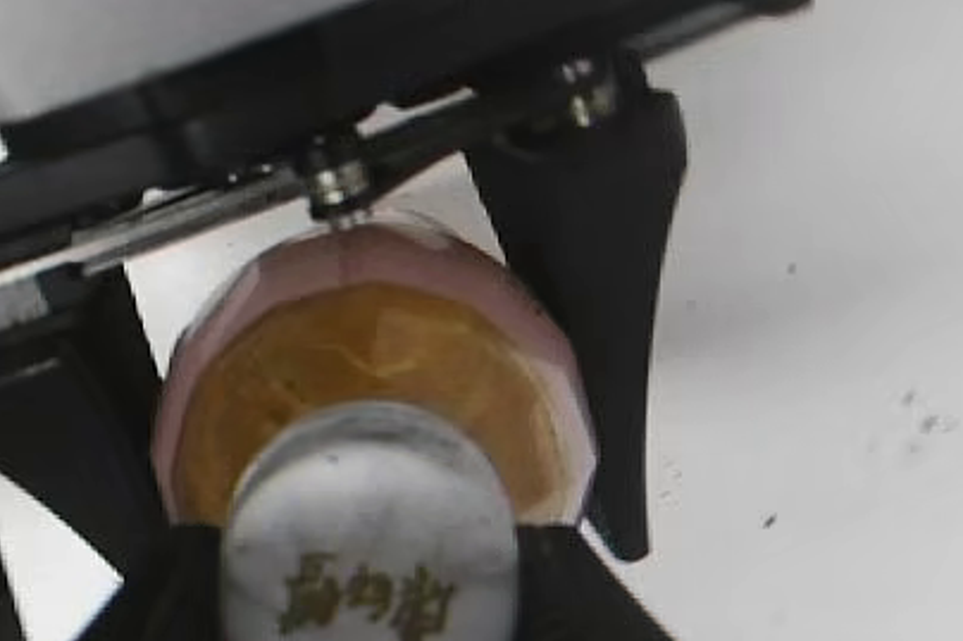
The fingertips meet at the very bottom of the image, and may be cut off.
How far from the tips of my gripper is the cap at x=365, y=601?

Roughly 1.1 cm.

